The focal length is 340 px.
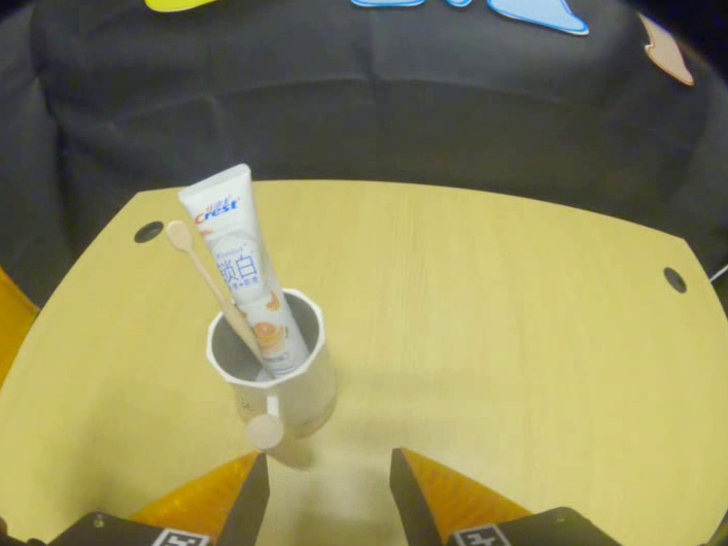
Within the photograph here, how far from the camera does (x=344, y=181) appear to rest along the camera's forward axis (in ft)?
1.596

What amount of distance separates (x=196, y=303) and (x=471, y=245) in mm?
325

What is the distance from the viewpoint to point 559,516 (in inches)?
2.37

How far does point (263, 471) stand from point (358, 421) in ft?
0.430

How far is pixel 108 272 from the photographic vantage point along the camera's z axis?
0.389 meters

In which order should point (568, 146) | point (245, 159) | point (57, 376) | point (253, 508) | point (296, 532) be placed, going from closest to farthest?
point (253, 508), point (296, 532), point (57, 376), point (568, 146), point (245, 159)

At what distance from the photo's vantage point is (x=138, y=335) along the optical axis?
1.013 ft

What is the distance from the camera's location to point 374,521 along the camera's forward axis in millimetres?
178

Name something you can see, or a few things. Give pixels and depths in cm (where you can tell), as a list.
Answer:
- wooden table (512, 310): 30.4 cm
- white cup (275, 377)
- pale toothbrush (196, 261)
- white toothpaste tube (237, 249): 18.8 cm

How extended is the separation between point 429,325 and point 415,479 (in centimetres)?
20.1

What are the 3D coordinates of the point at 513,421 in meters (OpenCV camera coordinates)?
(0.129, 0.133, 0.227)

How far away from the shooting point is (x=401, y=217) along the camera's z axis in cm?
41.2

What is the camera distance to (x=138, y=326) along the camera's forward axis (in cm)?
31.9

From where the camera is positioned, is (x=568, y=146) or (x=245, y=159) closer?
(x=568, y=146)

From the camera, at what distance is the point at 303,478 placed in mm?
206

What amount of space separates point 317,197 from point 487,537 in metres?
0.463

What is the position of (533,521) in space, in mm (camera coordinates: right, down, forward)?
(55, 80, 61)

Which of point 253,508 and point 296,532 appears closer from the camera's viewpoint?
point 253,508
